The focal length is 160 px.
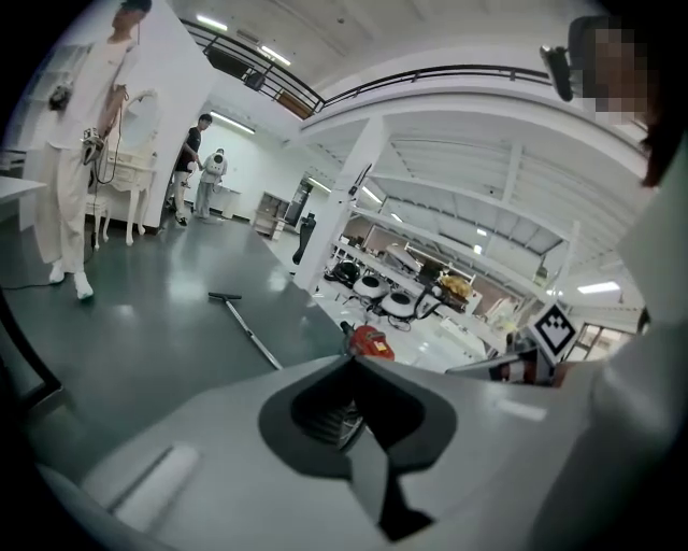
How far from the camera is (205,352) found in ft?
2.24

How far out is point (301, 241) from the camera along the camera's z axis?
8.157 feet

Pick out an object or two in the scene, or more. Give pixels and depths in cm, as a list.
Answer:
- floor nozzle [225, 296]: 111.4 cm

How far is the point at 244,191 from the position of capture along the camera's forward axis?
139.95 inches

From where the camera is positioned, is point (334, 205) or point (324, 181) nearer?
point (334, 205)

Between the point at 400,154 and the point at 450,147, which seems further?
the point at 400,154

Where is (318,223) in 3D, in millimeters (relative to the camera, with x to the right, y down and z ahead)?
(-346, -621, 1883)

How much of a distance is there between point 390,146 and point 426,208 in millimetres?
1484

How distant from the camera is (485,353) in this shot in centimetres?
131.3

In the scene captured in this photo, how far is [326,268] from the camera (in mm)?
2060

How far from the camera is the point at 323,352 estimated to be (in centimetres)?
116.6

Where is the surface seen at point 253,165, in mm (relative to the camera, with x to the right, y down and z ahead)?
(-2440, -2844, 3381)

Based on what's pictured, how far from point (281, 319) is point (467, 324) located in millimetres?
1423

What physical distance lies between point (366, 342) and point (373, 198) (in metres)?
4.24

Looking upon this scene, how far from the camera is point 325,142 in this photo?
9.926ft

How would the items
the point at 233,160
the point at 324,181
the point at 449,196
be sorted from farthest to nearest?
1. the point at 324,181
2. the point at 233,160
3. the point at 449,196

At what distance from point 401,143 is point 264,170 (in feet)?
11.65

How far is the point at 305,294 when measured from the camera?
1.92 metres
